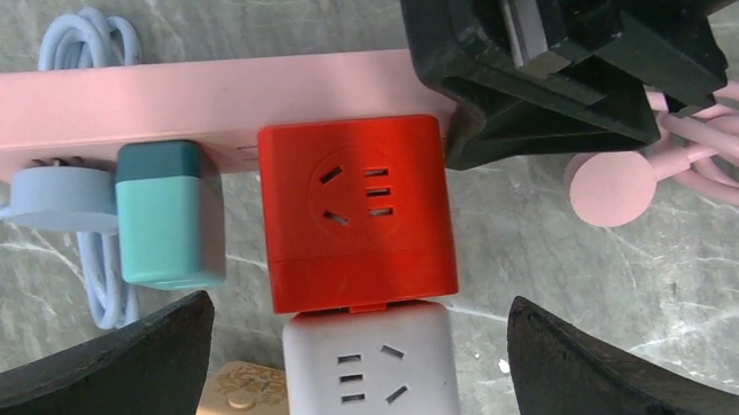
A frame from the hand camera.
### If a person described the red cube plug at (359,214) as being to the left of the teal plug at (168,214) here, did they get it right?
No

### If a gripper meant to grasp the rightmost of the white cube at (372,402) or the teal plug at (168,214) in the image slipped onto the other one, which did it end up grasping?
The teal plug

